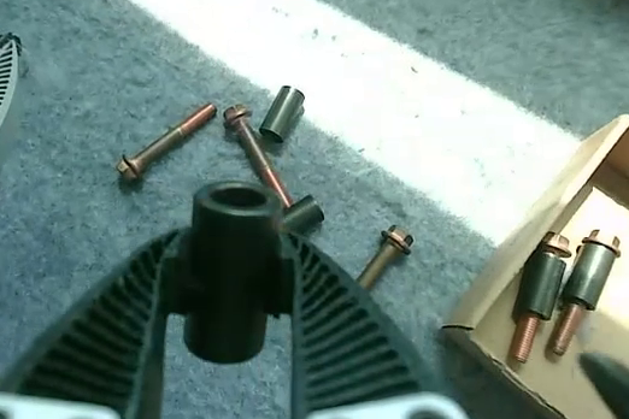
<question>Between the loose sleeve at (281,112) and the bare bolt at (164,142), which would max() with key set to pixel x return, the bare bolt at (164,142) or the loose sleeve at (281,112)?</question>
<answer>The loose sleeve</answer>
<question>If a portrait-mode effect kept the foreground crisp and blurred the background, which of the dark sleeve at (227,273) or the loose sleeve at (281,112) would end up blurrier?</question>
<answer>The loose sleeve</answer>
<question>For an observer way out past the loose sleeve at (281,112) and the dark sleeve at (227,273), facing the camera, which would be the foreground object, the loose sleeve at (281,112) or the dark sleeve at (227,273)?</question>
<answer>The loose sleeve</answer>
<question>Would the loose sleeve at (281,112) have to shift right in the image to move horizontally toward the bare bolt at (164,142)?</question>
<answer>No</answer>
